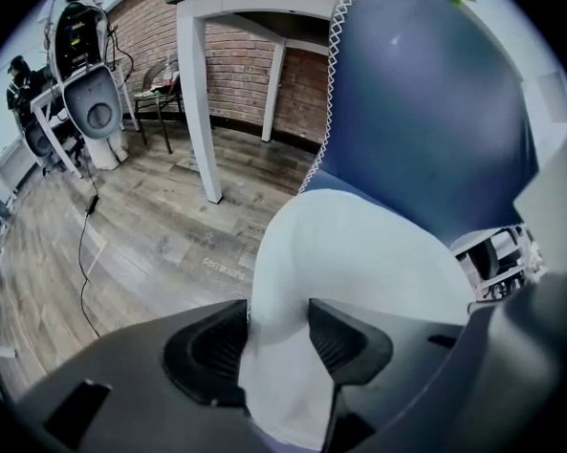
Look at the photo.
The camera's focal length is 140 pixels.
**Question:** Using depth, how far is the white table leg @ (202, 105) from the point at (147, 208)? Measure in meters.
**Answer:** 0.581 m

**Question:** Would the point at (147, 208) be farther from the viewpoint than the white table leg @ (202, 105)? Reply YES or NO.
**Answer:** YES

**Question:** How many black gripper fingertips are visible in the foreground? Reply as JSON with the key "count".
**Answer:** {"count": 2}

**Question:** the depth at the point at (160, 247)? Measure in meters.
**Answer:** 0.493 m

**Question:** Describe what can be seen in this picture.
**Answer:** A wide-angle view shows a gripper with two black fingertips over a white, soft-looking item resting by a dark blue seat with white stitching along its edge. Behind it are a white table, a brick wall and a wood-look floor with a black cable running across it. Another chair and some grey and black equipment stand in the background.

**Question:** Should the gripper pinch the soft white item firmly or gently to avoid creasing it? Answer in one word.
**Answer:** Gently

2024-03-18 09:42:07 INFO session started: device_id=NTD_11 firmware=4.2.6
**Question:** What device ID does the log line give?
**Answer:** The device ID is NTD_11.

